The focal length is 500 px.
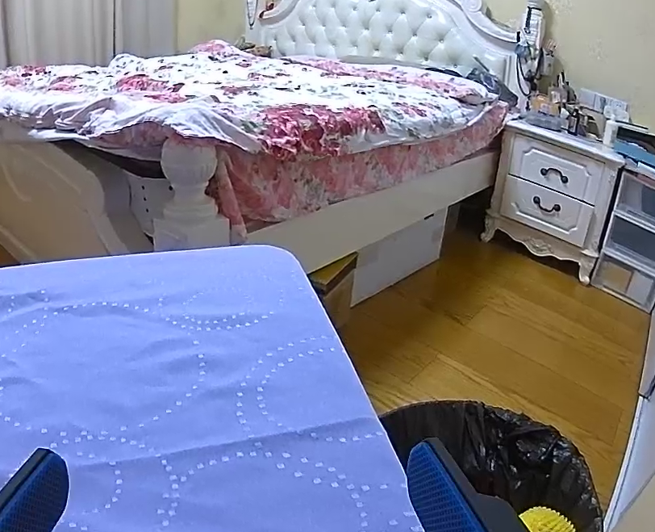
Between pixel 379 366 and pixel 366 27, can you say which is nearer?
pixel 379 366

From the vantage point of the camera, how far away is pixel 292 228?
108.4 centimetres

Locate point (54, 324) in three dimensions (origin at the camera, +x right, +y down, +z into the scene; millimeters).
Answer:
(-216, 44, 349)

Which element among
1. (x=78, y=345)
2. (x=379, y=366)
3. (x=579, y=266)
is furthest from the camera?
(x=579, y=266)

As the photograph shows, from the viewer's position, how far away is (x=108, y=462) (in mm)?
242

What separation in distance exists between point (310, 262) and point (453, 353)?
0.53 metres

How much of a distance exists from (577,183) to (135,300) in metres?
1.92

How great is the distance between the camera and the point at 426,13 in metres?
2.33

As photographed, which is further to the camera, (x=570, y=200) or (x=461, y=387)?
(x=570, y=200)

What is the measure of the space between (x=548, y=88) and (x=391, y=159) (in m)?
1.34

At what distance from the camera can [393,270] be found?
1667 mm

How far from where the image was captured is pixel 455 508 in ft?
0.29

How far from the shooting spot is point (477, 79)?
2095mm

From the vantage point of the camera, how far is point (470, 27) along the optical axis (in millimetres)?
2237

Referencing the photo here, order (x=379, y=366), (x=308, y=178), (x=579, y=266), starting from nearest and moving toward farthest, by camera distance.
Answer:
1. (x=308, y=178)
2. (x=379, y=366)
3. (x=579, y=266)

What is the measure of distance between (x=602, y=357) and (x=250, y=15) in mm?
2879

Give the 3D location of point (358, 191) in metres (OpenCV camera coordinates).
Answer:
(0.082, -0.188, 1.251)

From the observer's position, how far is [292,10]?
2813 millimetres

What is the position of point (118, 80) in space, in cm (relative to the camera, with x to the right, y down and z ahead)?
(-56.5, -54.5, 125.1)

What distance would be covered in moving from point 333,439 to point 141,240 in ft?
2.80

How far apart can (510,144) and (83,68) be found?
73.06 inches

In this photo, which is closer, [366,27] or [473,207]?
[473,207]

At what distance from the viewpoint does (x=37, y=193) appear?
1.26m
